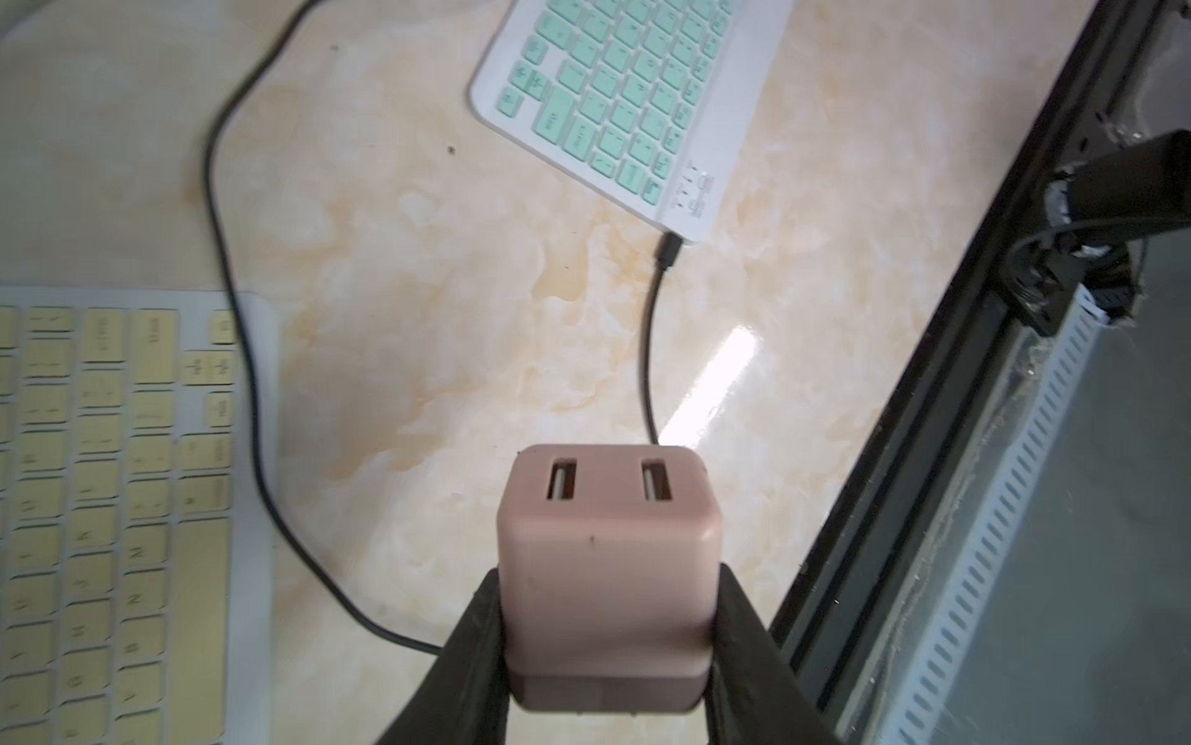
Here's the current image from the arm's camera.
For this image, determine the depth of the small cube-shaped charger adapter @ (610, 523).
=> Around 7 centimetres
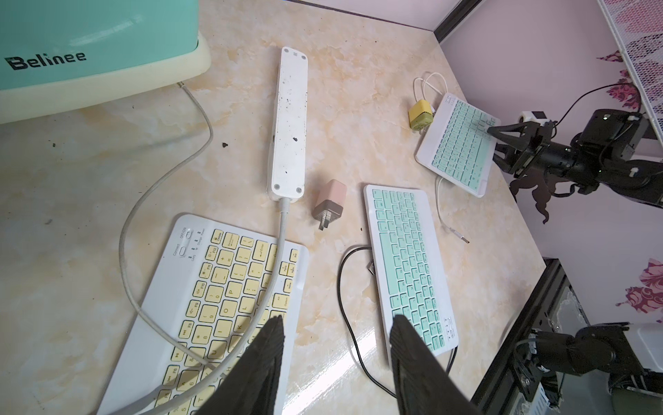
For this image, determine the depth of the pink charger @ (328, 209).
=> Around 29 centimetres
